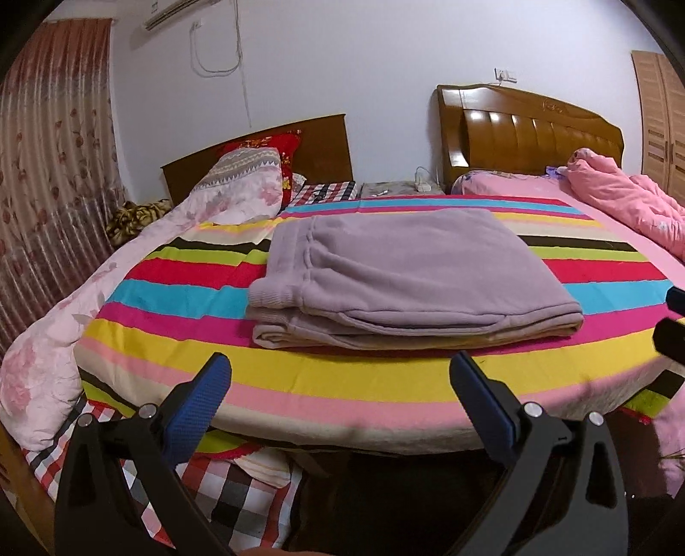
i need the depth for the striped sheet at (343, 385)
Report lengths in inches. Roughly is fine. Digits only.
8

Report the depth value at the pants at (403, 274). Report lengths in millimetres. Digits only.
243

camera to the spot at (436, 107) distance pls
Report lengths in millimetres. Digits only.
1306

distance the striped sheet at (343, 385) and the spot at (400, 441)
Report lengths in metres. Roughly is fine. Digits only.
0.07

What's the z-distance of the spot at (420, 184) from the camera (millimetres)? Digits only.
1361

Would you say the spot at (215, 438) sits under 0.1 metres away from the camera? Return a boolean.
False

